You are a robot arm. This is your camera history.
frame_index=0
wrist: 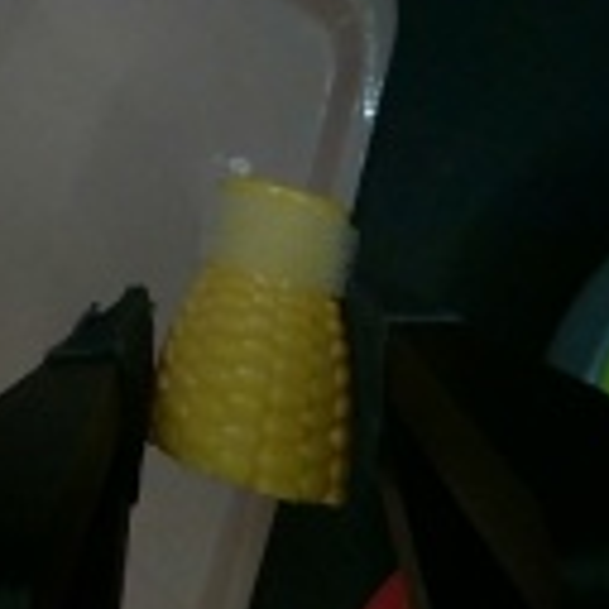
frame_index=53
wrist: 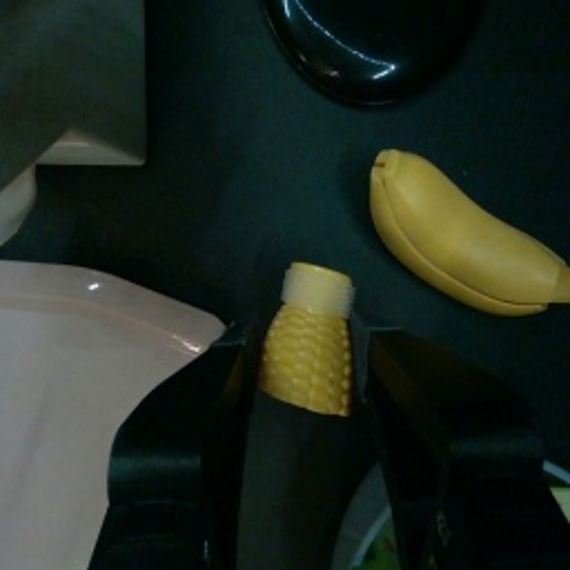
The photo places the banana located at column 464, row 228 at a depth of 13.7 cm.
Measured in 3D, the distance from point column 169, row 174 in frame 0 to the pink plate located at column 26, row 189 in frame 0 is 4.1 cm.
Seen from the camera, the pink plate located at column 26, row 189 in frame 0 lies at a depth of 20.6 cm.
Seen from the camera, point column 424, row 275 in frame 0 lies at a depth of 22.0 cm.
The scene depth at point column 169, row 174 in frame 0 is 20.9 cm.
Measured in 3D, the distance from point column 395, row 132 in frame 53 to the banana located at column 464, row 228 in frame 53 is 4.9 cm.
